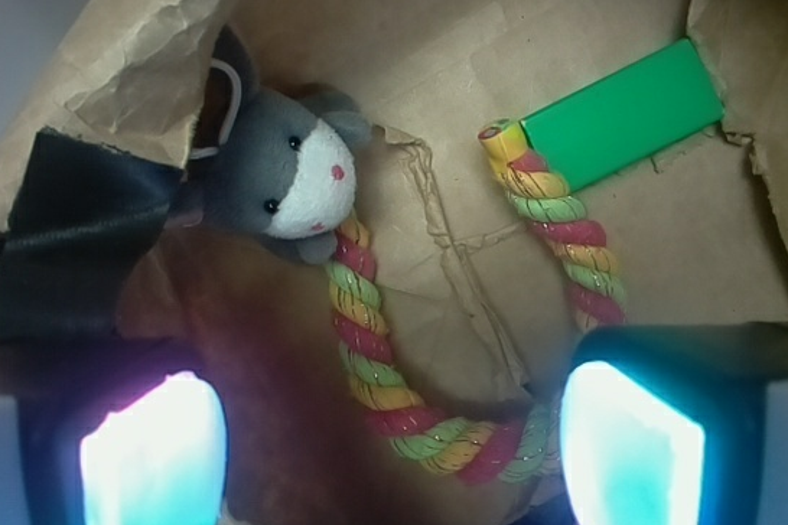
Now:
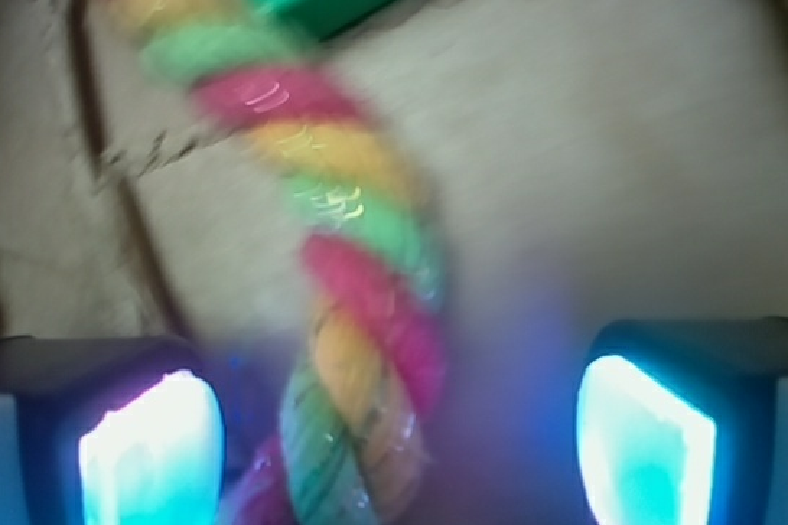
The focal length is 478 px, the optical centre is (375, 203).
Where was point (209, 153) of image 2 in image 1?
[509, 242]
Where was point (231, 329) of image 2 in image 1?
[523, 323]
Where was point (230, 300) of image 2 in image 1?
[523, 310]
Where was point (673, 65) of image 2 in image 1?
[715, 206]
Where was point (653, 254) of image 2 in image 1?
[702, 285]
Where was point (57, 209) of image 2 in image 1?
[426, 269]
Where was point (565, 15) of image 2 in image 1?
[672, 182]
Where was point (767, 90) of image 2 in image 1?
[752, 217]
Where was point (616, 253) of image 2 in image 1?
[688, 285]
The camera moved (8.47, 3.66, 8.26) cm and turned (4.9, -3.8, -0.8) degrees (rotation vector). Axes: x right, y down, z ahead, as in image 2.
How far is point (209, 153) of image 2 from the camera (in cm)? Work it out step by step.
Match in image 1: (509, 242)
Lens distortion: small
With the camera's turn undone = (509, 242) rotated by (-4.9, 3.8, 0.8) degrees = (545, 287)
Parallax in x = 545 − 209 = 336 px
Pixels from centre = 545 − 375 = 170 px
Depth = (focal length × move right − pixels from centre × move ahead) / parallax = (478 × 8.47 − 170 × 8.26) / 336 = (4048.66 − 1404.2) / 336 = 2644.46 / 336 = 7.9 cm
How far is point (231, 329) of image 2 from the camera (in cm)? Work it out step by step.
Match in image 1: (523, 323)
Lens distortion: small
With the camera's turn undone = (523, 323) rotated by (-4.9, 3.8, 0.8) degrees = (561, 373)
Parallax in x = 561 − 231 = 330 px
Pixels from centre = 561 − 375 = 186 px
Depth = (focal length × move right − pixels from centre × move ahead) / parallax = (478 × 8.47 − 186 × 8.26) / 330 = (4048.66 − 1536.36) / 330 = 2512.3 / 330 = 7.6 cm
